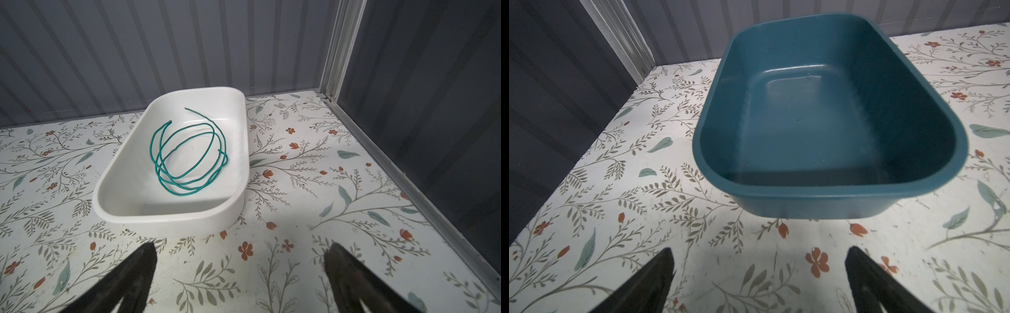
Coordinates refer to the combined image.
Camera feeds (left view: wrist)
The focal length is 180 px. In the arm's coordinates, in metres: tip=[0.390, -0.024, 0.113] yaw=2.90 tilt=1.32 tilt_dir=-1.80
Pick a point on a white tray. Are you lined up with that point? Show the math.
White tray: pixel (173, 216)
Going straight down, the gripper lands at: (245, 300)
Error right in the image ≈ -0.059 m
Error up in the image ≈ 0.043 m
Image right, in the arm's axes = (cos(yaw), sin(yaw)) = (cos(2.90), sin(2.90)) = (-0.971, 0.239)
Image up, in the arm's axes = (-sin(yaw), cos(yaw)) = (-0.239, -0.971)
Move = error right * image right + error up * image up = -0.059 * (-0.971, 0.239) + 0.043 * (-0.239, -0.971) = (0.047, -0.056) m
Target = tip + move = (0.390, -0.024) + (0.047, -0.056) = (0.437, -0.080) m
Length of the move = sqrt(0.047^2 + (-0.056)^2) = 0.073 m
Lined up (within 0.02 m)? 0.073 >= 0.02, so no
